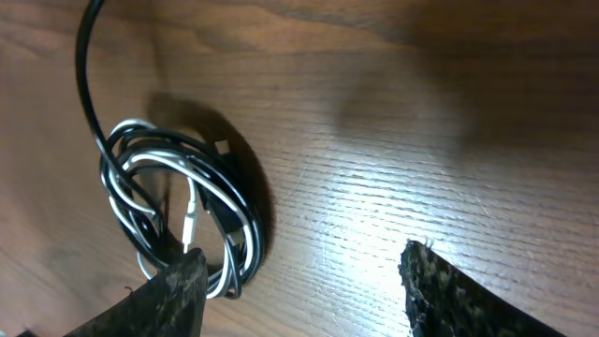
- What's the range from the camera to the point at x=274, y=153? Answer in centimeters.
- 15.6 cm or so.
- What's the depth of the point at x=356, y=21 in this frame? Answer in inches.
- Estimated at 4.7 in.
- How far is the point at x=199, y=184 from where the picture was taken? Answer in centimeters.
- 16.0 cm from the camera.
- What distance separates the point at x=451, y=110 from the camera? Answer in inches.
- The depth is 4.5 in.
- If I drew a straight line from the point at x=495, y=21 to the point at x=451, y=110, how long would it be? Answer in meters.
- About 0.031 m.
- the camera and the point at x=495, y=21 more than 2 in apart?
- Yes
